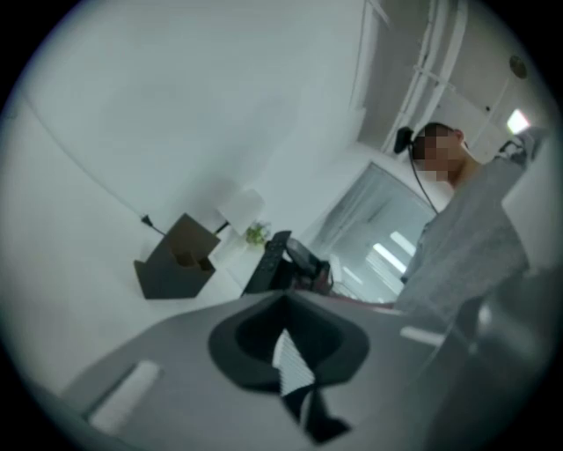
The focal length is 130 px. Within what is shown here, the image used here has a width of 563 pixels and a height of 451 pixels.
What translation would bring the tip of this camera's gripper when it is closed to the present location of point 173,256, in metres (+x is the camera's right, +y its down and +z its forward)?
(-0.200, 0.001, 0.080)

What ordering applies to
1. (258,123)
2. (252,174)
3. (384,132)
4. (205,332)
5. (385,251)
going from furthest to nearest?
1. (384,132)
2. (385,251)
3. (252,174)
4. (258,123)
5. (205,332)

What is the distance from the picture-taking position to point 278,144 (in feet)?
1.900

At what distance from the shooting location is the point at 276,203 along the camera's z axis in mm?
915

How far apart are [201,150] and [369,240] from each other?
108.1 centimetres

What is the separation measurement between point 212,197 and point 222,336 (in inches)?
21.63

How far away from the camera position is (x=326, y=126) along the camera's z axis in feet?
2.440

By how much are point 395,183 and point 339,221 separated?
32.46 inches

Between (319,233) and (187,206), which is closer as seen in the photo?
(187,206)

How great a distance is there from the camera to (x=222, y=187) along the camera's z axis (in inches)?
19.87

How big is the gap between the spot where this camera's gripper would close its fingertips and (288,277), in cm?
14.5

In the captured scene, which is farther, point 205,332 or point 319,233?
point 319,233

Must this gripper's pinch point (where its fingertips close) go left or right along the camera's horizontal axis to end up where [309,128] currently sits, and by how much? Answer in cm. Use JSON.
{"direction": "right", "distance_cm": 13.9}

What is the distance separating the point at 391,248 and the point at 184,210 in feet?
4.090

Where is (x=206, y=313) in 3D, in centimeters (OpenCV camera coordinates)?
(-4.2, 4.8, 5.9)

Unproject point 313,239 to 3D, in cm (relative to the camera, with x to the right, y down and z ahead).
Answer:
(20.8, 9.2, 89.4)

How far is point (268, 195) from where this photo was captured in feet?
2.572

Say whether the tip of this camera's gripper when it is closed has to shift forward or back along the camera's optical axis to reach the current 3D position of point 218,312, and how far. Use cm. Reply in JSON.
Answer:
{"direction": "back", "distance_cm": 4.7}

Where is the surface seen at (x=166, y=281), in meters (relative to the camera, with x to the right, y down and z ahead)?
(-0.217, 0.104, 0.189)

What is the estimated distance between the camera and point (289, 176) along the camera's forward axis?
2.695ft

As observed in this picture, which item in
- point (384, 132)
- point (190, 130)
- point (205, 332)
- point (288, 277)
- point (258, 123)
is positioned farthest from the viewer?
point (384, 132)

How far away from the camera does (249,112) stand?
375 mm

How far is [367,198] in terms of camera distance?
3.334 feet

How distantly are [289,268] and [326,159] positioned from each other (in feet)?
3.641

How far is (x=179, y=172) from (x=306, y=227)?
0.748m

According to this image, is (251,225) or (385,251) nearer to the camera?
(251,225)

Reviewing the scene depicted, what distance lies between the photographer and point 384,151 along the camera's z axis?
48.74 inches
